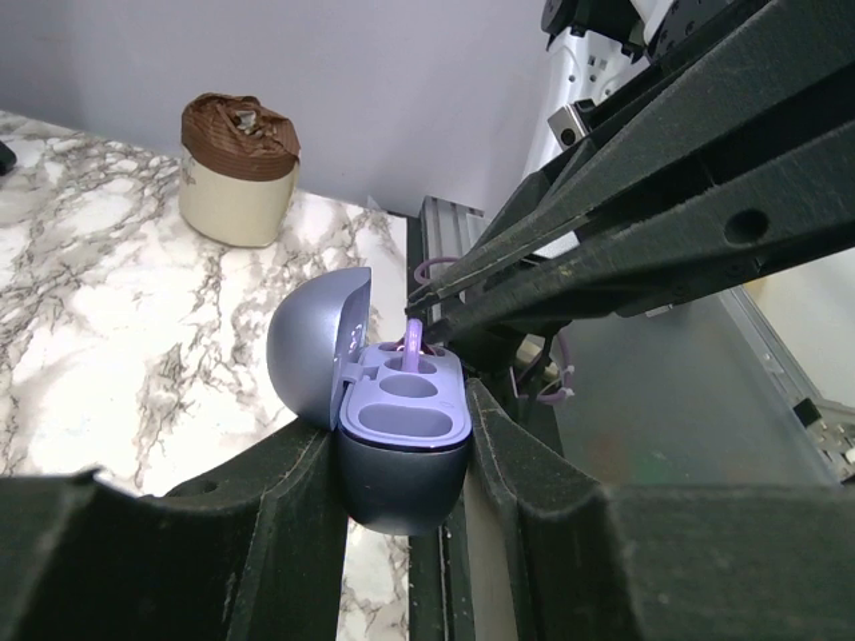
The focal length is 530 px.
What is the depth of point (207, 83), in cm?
63.1
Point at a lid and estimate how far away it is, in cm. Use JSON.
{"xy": [318, 326], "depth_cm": 9.4}
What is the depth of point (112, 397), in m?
0.397
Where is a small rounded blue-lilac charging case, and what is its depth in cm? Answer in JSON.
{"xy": [402, 423], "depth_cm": 10.6}
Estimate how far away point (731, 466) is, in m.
0.571
